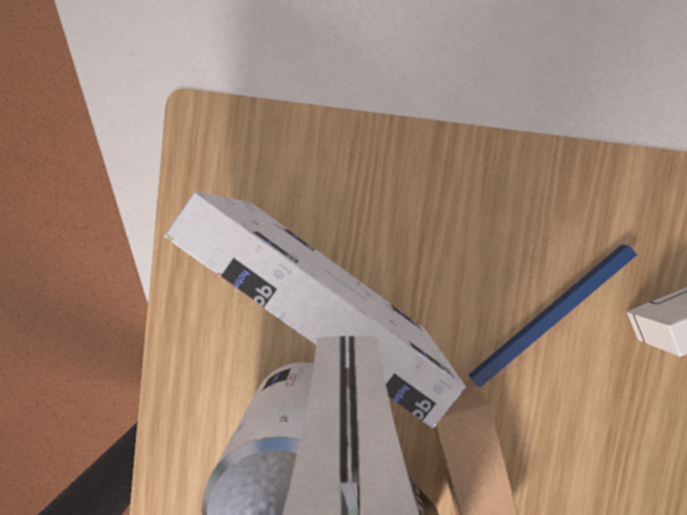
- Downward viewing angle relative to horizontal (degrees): 85
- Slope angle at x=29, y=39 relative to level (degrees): 0
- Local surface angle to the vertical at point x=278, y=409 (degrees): 0
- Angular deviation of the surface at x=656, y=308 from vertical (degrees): 0
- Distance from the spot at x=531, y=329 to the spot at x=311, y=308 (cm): 17.6
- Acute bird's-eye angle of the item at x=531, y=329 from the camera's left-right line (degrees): 42
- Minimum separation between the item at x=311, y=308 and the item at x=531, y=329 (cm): 4.6
